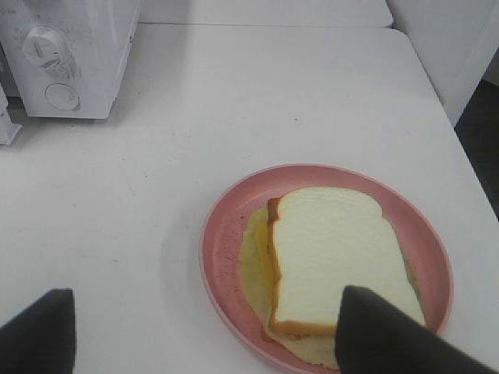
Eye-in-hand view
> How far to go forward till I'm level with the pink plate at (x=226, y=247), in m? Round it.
Around 0.27 m forward.
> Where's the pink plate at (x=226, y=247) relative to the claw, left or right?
Pretty sure it's right.
